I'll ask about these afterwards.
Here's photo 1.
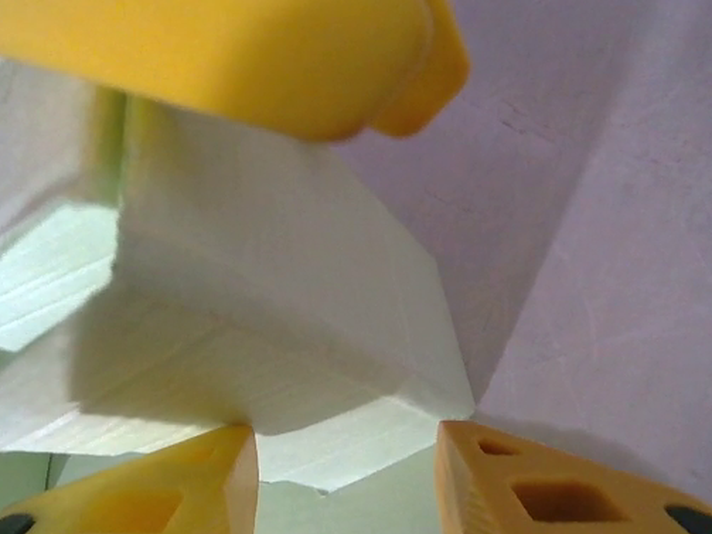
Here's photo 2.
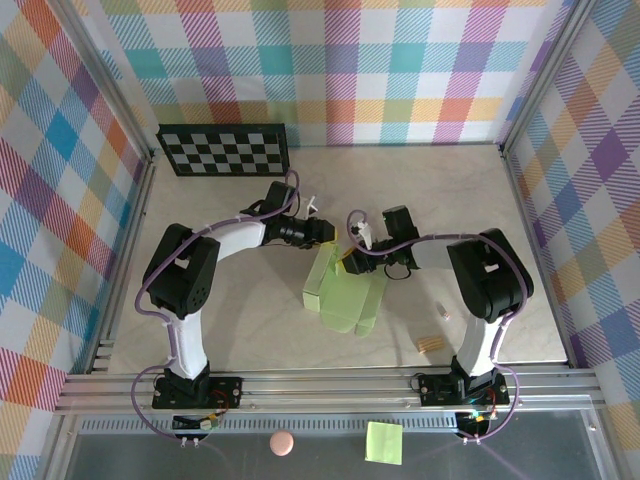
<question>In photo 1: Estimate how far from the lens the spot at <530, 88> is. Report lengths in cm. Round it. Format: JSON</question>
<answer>{"result_cm": 15}</answer>
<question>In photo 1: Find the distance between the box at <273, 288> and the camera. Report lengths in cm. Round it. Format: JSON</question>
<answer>{"result_cm": 7}</answer>
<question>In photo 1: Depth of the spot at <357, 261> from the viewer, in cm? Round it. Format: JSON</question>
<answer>{"result_cm": 9}</answer>
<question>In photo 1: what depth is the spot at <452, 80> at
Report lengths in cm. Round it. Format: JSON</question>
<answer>{"result_cm": 8}</answer>
